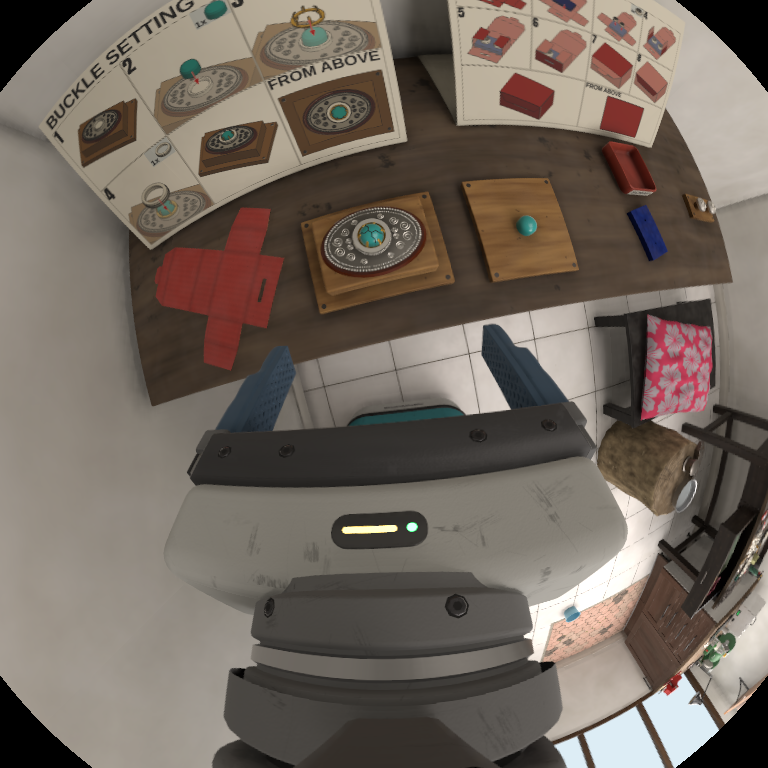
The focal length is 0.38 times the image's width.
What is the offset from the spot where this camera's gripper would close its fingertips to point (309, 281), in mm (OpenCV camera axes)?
(-91, -104, 167)

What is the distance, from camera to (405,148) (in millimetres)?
294

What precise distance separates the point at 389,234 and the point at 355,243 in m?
0.035

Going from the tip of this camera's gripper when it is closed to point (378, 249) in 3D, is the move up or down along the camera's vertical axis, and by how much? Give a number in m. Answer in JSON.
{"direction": "up", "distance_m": 0.114}

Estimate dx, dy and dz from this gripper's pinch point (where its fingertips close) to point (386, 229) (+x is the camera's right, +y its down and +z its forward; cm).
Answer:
(0.2, -13.5, 10.1)

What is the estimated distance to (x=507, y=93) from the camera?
0.733 ft

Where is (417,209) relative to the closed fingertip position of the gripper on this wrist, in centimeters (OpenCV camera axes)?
(3.5, -16.9, 11.2)

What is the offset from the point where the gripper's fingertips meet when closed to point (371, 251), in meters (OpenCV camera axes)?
(-0.013, -0.112, 0.106)

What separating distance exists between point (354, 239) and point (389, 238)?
0.116ft

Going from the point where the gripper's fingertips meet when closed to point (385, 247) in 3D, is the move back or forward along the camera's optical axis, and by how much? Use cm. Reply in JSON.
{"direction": "forward", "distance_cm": 10.6}

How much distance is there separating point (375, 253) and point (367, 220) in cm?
3.7

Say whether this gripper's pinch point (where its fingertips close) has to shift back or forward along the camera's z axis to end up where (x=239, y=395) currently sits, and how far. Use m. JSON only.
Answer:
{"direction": "back", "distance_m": 0.041}

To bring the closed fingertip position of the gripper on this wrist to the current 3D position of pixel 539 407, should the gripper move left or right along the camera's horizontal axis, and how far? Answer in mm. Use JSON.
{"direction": "right", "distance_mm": 44}

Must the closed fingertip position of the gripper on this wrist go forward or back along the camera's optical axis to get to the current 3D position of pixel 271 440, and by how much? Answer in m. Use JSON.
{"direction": "back", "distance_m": 0.085}

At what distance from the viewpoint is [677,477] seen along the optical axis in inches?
28.79

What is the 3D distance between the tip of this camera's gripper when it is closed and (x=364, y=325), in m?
0.181

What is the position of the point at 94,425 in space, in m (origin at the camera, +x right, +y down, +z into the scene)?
(-0.418, 0.060, 0.267)

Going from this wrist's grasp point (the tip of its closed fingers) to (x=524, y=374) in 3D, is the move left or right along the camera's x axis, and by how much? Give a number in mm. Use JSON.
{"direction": "right", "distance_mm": 57}

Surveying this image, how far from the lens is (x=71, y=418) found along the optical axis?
0.227 m

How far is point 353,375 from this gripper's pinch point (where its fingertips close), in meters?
1.002
